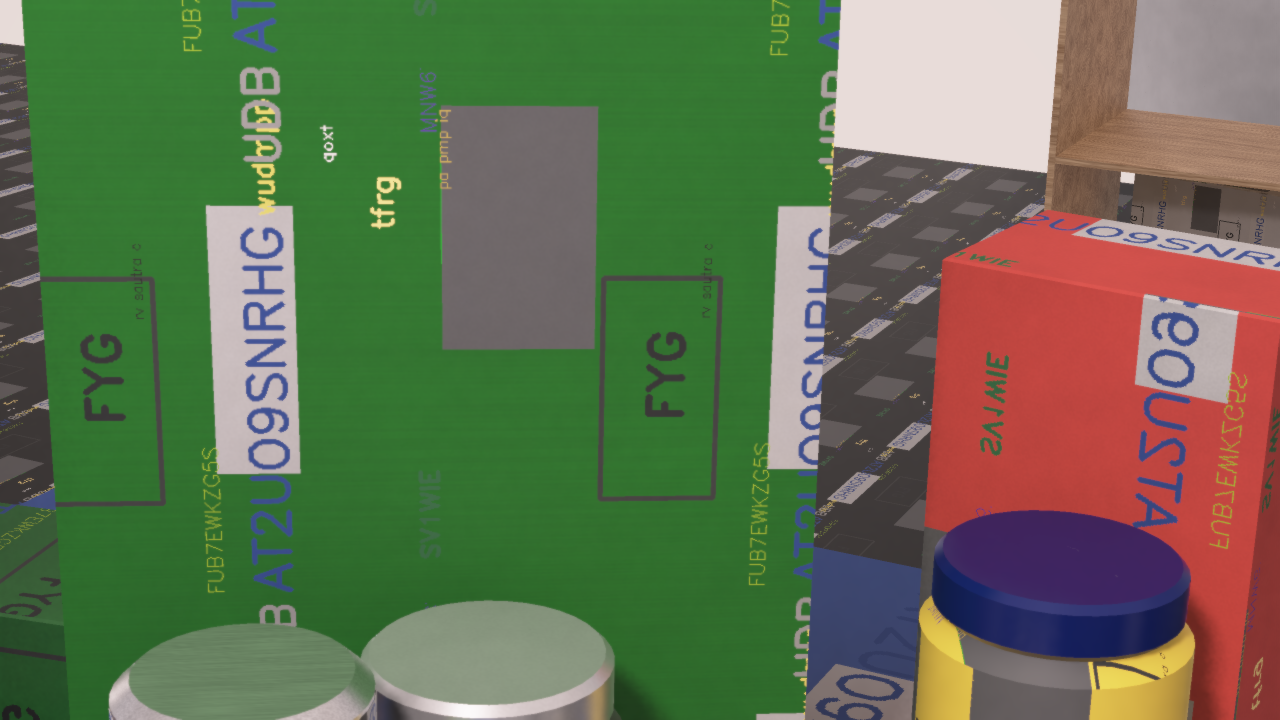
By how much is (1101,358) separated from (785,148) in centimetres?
14.0

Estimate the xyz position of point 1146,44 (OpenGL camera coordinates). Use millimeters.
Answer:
(1223, 762, -5225)

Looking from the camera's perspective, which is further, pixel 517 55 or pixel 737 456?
pixel 737 456

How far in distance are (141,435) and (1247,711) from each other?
314 mm

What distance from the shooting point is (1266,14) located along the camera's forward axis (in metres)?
4.751

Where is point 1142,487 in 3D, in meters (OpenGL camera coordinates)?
(0.138, -0.035, -0.593)

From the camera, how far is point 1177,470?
58.6cm

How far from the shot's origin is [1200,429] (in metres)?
0.579

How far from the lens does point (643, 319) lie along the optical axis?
507mm

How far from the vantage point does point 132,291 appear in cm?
49.5

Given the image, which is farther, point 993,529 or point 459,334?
point 993,529

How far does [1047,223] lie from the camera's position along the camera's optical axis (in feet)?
2.128

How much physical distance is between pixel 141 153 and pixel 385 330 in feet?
0.224

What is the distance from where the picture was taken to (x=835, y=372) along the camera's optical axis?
144.29 inches

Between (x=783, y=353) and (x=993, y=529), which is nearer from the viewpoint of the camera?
(x=783, y=353)

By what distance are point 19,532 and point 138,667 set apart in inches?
9.90

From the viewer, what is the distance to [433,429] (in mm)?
512

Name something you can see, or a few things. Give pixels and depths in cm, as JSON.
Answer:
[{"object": "jar", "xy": [1054, 622], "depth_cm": 51.7}]
